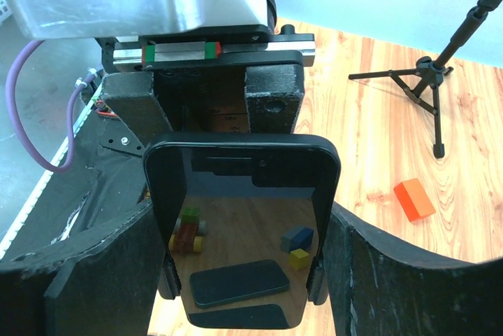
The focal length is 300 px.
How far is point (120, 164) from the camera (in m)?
0.397
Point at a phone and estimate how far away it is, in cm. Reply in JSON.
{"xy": [242, 185], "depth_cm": 11.2}
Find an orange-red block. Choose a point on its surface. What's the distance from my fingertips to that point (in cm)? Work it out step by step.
Where the fingertips would meet: at (244, 202), depth ≈ 14.9 cm
Orange-red block: at (411, 194), depth ≈ 38.9 cm
Forward = object depth - fingertip depth = 38.9 - 14.9 = 24.0 cm
Right of the fingertips ≈ 20.7 cm
Down from the fingertips ≈ 1.8 cm
Total distance = √(forward² + right² + down²) = √(24.0² + 20.7² + 1.8²) = 31.7 cm
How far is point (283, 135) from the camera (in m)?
0.106
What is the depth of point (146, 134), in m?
0.130
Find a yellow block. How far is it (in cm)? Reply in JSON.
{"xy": [300, 259], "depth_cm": 13.3}
